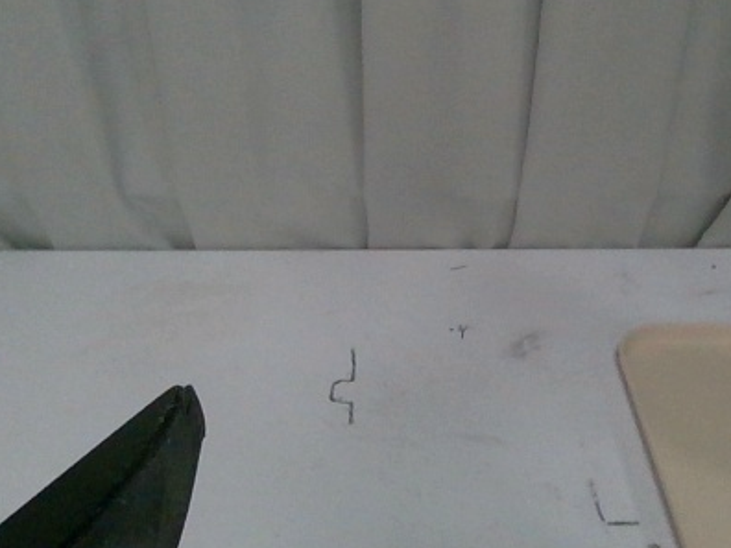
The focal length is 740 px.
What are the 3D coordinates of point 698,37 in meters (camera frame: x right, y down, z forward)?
(0.227, -0.161, 0.479)

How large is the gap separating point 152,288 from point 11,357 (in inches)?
4.29

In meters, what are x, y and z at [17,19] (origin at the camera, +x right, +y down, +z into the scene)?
(-0.225, -0.165, 0.484)

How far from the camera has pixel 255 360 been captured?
50.7 cm

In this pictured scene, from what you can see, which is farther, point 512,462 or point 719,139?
point 719,139

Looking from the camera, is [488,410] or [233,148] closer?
[488,410]

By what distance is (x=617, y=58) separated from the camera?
0.478 m

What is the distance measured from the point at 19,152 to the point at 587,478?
0.454 meters

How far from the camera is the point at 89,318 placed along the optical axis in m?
0.557

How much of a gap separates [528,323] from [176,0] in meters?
0.323

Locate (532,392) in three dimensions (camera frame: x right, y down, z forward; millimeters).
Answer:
(107, 75, 468)

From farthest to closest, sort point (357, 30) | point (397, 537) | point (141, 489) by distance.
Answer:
point (357, 30) > point (397, 537) > point (141, 489)

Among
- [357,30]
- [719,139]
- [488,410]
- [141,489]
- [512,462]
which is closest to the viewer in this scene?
[141,489]

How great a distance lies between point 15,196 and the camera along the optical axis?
0.598 m

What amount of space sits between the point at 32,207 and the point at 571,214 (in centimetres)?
42.7

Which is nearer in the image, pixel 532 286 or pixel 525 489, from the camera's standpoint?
pixel 525 489

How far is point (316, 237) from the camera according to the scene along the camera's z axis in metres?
0.609

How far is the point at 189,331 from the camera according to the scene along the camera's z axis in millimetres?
538

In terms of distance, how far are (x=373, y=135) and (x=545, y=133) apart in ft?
0.405

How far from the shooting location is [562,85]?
0.492m

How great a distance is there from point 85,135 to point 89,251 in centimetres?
12.9

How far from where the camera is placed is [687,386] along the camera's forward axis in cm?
46.4

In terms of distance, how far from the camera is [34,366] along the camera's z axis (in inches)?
20.22
